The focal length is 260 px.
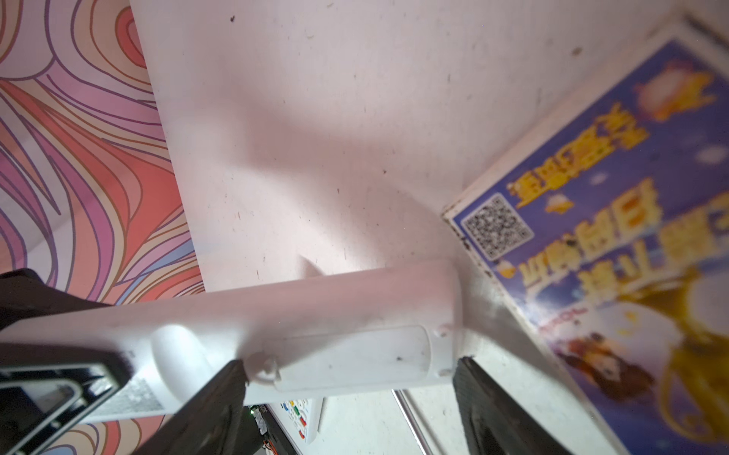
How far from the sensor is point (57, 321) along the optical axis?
101mm

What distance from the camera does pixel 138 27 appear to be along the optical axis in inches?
15.84

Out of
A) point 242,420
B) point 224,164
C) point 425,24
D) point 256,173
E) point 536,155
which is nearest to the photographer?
point 536,155

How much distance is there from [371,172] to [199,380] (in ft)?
0.36

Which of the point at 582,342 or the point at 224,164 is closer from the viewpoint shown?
the point at 582,342

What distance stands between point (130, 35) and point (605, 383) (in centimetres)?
69.9

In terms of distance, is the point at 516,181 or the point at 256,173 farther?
the point at 256,173

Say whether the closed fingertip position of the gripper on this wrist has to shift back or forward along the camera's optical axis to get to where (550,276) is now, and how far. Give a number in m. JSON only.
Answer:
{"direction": "back", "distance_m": 0.029}

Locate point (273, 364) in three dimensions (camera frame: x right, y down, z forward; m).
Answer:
(-0.029, 0.049, 0.096)

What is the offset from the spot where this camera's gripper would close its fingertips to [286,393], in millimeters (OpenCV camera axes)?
(-24, 11, 7)

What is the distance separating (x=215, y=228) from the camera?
0.36m

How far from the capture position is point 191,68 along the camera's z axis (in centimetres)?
27.4

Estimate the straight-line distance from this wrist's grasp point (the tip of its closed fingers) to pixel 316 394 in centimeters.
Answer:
1.9

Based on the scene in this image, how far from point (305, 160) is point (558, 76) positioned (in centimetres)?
12.5

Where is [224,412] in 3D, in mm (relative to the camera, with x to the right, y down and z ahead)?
(-40, 55, 81)

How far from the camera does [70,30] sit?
1.344 feet

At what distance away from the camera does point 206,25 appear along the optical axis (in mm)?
219

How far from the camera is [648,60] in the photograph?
0.05 m

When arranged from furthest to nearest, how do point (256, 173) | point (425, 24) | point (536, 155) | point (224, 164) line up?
point (224, 164) → point (256, 173) → point (425, 24) → point (536, 155)

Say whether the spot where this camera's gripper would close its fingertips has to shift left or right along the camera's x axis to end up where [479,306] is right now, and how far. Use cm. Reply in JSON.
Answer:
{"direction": "right", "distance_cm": 5.3}

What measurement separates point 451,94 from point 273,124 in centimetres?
12.8

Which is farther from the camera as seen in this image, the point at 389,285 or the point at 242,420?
the point at 242,420

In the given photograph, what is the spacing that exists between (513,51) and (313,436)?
12.56 inches

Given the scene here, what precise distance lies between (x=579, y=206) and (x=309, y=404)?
229mm

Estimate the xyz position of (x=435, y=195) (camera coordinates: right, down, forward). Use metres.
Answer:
(0.034, -0.012, 0.102)

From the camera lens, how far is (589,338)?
0.06 metres

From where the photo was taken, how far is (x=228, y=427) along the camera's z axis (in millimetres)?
84
